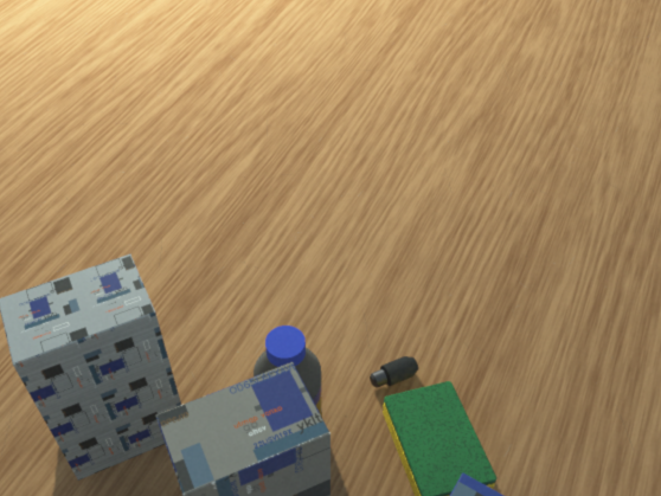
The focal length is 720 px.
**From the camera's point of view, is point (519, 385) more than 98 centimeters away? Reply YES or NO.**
NO

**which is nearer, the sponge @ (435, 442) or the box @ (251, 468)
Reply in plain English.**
That would be the box.

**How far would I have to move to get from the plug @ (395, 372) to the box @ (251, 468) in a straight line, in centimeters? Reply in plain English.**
Around 23.2 centimeters.

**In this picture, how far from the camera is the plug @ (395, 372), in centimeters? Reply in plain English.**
I'd say 65.2 centimeters.

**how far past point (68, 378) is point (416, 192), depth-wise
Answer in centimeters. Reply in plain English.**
33.7 centimeters more distance.

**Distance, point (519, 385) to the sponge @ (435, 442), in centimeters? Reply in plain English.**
It comes to 11.5 centimeters.

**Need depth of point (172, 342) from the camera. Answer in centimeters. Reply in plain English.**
That's 69.5 centimeters.

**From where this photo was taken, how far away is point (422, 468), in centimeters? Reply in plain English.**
Depth: 58.2 centimeters.

